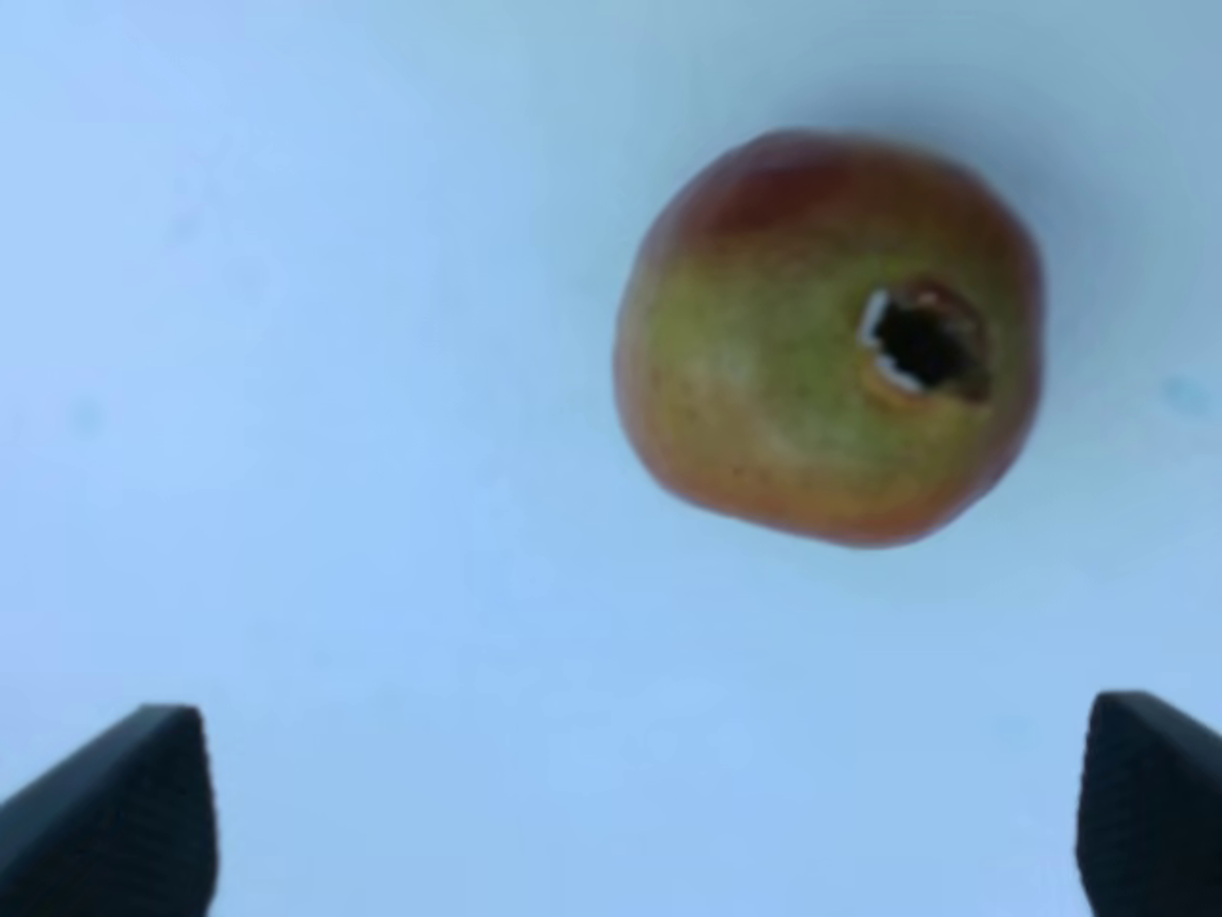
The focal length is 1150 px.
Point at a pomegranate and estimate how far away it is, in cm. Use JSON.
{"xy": [837, 335], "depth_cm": 17.9}
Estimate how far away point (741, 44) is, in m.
0.24
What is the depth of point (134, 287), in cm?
27.3
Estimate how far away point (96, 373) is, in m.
0.28
